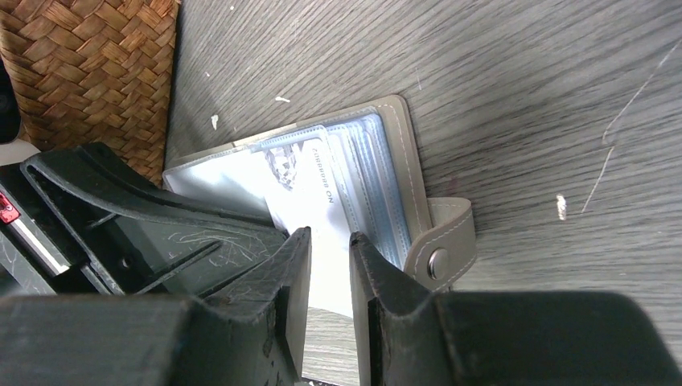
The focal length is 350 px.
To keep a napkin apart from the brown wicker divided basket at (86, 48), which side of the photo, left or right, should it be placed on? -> Right.
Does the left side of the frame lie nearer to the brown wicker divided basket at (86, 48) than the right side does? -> Yes.
